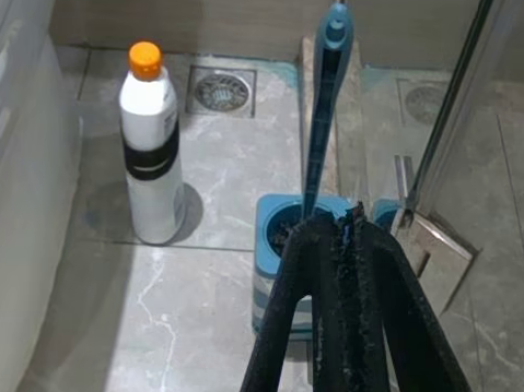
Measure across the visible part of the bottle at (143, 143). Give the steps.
Physical span: about 5.5 cm
Endpoints: (124, 145), (178, 140)
Span in the image = sqrt((178 - 124)^2 + (145 - 140)^2) = 54 px
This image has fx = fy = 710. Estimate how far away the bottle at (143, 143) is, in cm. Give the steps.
Distance from the camera = focal length * physical span / span in the image = 710 * 5.5 / 54 = 72.3 cm
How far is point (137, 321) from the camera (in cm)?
78.2
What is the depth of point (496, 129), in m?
0.424
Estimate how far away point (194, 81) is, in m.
0.967
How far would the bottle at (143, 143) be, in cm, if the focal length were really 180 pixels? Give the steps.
Distance from the camera = focal length * physical span / span in the image = 180 * 5.5 / 54 = 18.3 cm
